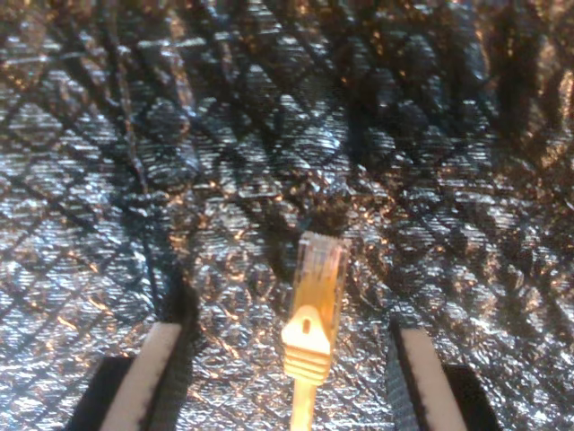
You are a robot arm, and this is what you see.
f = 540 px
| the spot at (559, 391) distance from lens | 0.164 metres. |
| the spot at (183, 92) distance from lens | 0.107 metres. |
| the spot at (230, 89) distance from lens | 0.108 metres. |
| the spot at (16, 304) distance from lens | 0.130 metres. |
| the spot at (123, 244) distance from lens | 0.125 metres. |
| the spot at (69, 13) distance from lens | 0.098 metres. |
